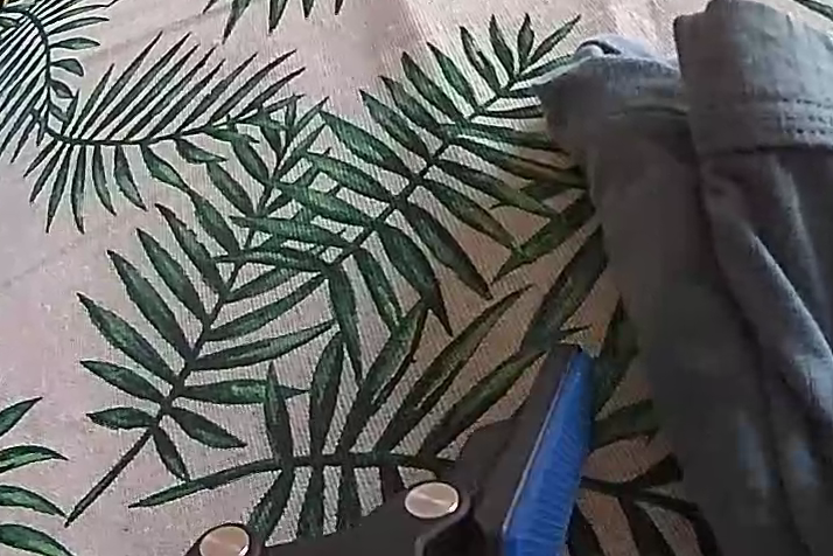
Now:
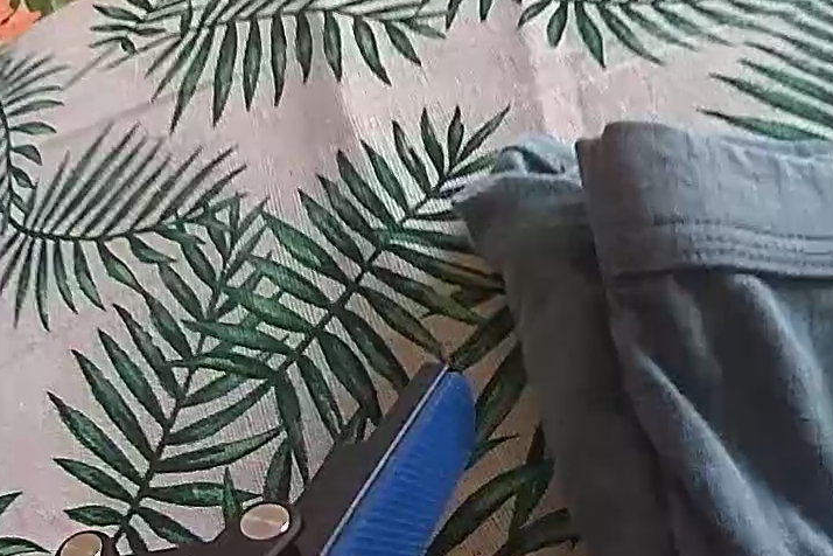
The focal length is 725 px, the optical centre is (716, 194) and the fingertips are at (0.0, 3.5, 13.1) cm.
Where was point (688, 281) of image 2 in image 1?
[788, 159]
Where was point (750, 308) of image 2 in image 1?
out of view
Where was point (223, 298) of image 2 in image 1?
[276, 194]
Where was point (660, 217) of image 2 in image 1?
[764, 94]
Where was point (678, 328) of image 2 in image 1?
[778, 205]
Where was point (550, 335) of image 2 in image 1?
[636, 214]
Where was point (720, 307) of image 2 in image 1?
[817, 188]
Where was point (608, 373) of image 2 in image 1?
[700, 250]
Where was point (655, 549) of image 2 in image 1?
[749, 437]
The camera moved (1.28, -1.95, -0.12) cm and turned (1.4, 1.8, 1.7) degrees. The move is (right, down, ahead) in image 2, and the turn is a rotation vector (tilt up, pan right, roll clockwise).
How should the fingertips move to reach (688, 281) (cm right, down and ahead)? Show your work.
Match in image 1: (788, 159)
Lens distortion: small
Corrected for the turn = (788, 159) rotated by (-1.4, -1.8, -1.7) degrees = (764, 175)
Parallax in y = 175 − 281 = -106 px
Pixels from centre = 175 − 194 = -19 px
Depth = (focal length × move down − pixels from centre × move ahead) / parallax = (725 × (-1.95) − (-19) × (-0.12)) / (-106) = (-1413.75 − 2.28) / (-106) = -1416.03 / (-106) = 13.4 cm
Right of the camera = (x − centre x) × depth / focal length = (688 − 716) × 13.4 / 725 = -0.5 cm
Down from the camera = (y − centre y) × depth / focal length = (281 − 194) × 13.4 / 725 = 1.6 cm
From the fingertips = (right, down, depth) − fingertips = (-0.5, 1.6, 13.4) − (0.0, 3.5, 13.1) = (-0.5, -1.9, 0.3) cm
Between the fingers? maybe
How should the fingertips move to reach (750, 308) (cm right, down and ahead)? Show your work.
Match in image 1: out of view, so can't triangulate
Estimated depth ≈ 12.6 cm
Right of the camera = (x − centre x) × depth / focal length = (750 − 716) × 12.6 / 725 = 0.6 cm
Down from the camera = (y − centre y) × depth / focal length = (308 − 194) × 12.6 / 725 = 2.0 cm
From the fingertips = (right, down, depth) − fingertips = (0.6, 2.0, 12.6) − (0.0, 3.5, 13.1) = (0.6, -1.5, -0.5) cm
Between the fingers? maybe
